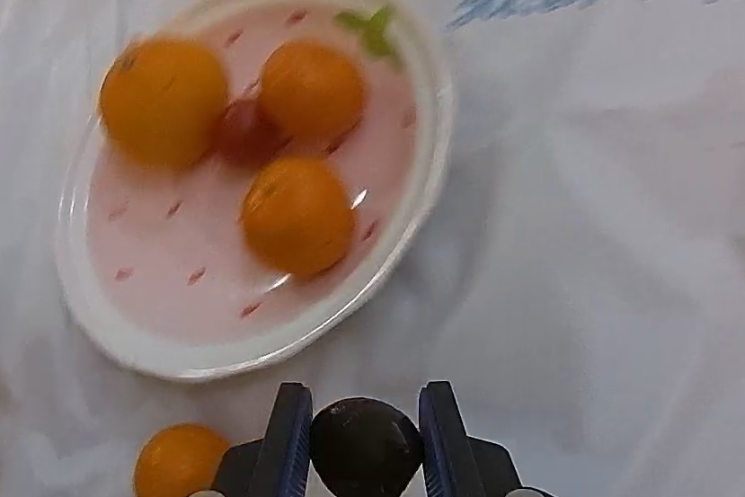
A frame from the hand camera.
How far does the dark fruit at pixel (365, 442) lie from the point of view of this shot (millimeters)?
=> 113 mm.
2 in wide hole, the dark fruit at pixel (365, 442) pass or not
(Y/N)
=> Y.
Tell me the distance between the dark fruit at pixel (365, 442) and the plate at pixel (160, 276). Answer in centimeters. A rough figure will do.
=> 16 cm.
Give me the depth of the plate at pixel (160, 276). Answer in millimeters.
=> 241 mm.
